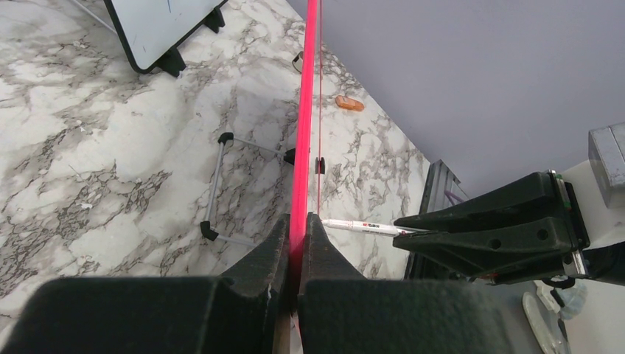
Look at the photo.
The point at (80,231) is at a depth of 288 millimeters.
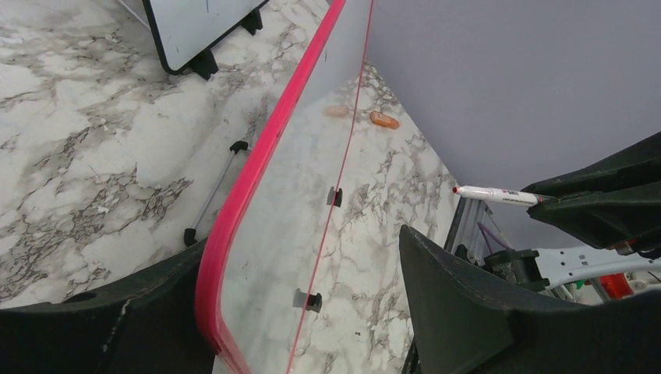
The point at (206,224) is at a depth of 367 millimeters.
